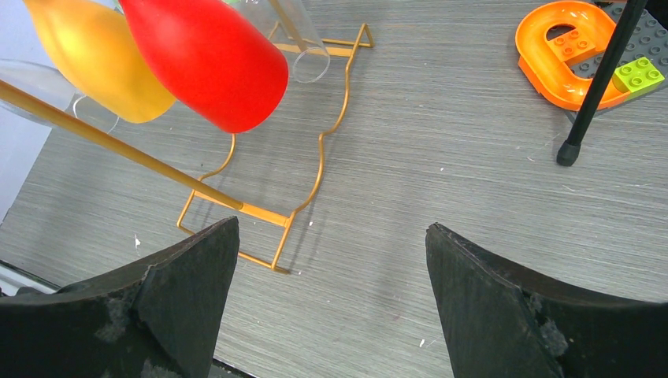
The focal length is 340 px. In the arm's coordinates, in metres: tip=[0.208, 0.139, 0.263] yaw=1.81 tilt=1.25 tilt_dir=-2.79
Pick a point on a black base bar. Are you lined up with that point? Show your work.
Black base bar: at (569, 151)
Spot straight below the gripper: (404, 280)
Offset right in the image ≈ 0.180 m
Offset up in the image ≈ 0.124 m
Image right, in the arm's axes = (cos(yaw), sin(yaw)) = (cos(1.81), sin(1.81)) = (-0.237, 0.972)
Image up, in the arm's axes = (-sin(yaw), cos(yaw)) = (-0.972, -0.237)
Move = offset right * image right + offset up * image up = 0.180 * (-0.237, 0.972) + 0.124 * (-0.972, -0.237) = (-0.163, 0.146) m
Target = tip + move = (0.208, 0.139) + (-0.163, 0.146) = (0.045, 0.285) m
Length of the move = sqrt((-0.163)^2 + 0.146^2) = 0.219 m
Lined up (within 0.02 m)? 0.219 >= 0.02, so no
